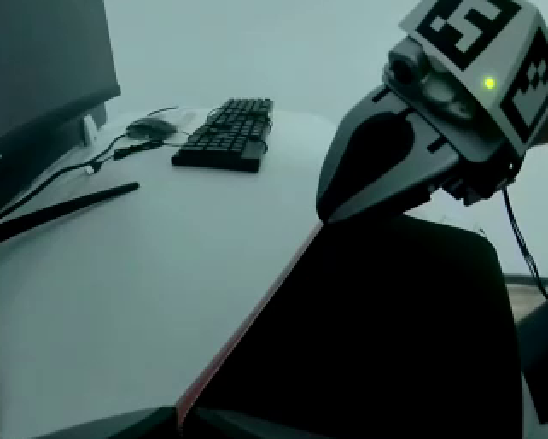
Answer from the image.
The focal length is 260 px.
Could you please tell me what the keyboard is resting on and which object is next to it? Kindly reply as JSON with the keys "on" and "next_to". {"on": "white table", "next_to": "computer mouse"}
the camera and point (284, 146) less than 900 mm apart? Yes.
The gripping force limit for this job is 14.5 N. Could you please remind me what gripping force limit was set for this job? The gripping force limit is 14.5 N.
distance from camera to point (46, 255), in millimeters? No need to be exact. Approximately 183 mm.
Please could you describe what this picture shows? A gripper with black-and-white square markers is at the edge of a flat black item over a white table, with a monitor, keyboard and mouse further back.
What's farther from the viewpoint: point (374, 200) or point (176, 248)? Point (176, 248).
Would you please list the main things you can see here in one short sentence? I can see a monitor, a keyboard, a mouse, cables, a white table, a black sheet-like item and a gripper with black-and-white markers.
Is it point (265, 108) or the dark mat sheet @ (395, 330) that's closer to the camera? The dark mat sheet @ (395, 330).
